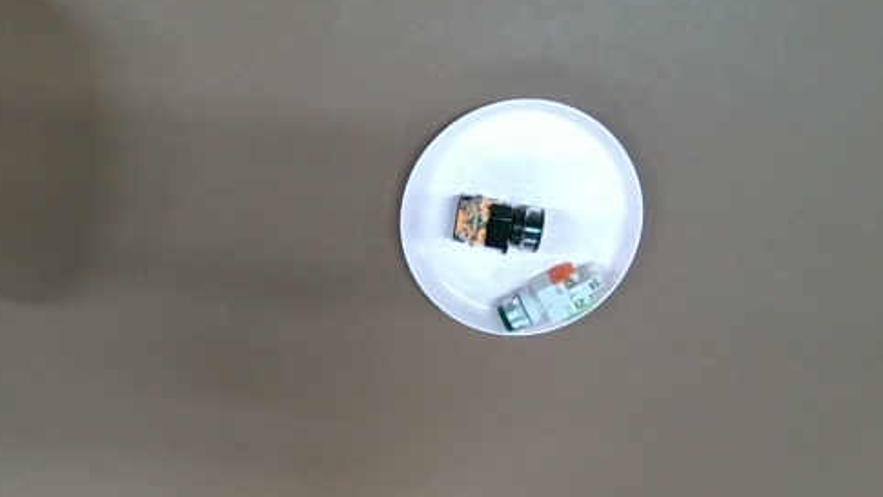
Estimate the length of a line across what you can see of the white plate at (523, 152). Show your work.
Actual size ≈ 18.5 cm
Edges: (401, 217), (641, 217)
Size in the image = 641 - 401 = 240 px
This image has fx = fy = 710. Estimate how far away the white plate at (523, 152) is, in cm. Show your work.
Distance = focal length · actual size / size in the image = 710 · 18.5 / 240 = 54.7 cm
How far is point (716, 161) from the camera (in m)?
0.53
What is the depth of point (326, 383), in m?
0.62
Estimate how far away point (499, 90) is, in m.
0.53
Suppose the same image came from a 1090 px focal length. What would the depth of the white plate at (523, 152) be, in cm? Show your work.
Distance = focal length · actual size / size in the image = 1090 · 18.5 / 240 = 84.0 cm
